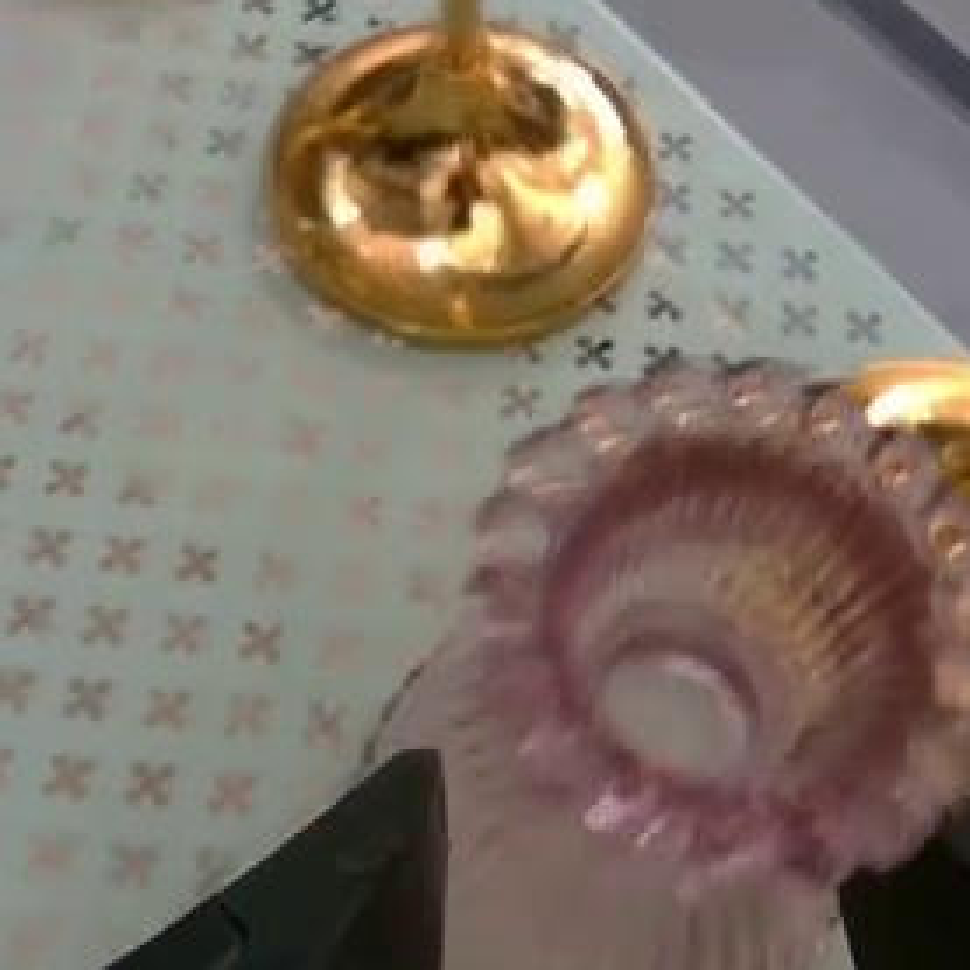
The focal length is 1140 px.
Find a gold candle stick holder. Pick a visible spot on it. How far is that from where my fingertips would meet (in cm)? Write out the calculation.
Where the fingertips would meet: at (664, 812), depth ≈ 10.9 cm
Gold candle stick holder: at (463, 162), depth ≈ 17.9 cm
Forward = object depth − fingertip depth = 17.9 − 10.9 = 7.0 cm
Right of the fingertips ≈ -2.5 cm
Down from the fingertips ≈ -9.0 cm
Total distance = √(forward² + right² + down²) = √(7.0² + (-2.5)² + (-9.0)²) = 11.7 cm
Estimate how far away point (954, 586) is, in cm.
7.2
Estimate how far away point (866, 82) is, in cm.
150.2
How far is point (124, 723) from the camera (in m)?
0.16
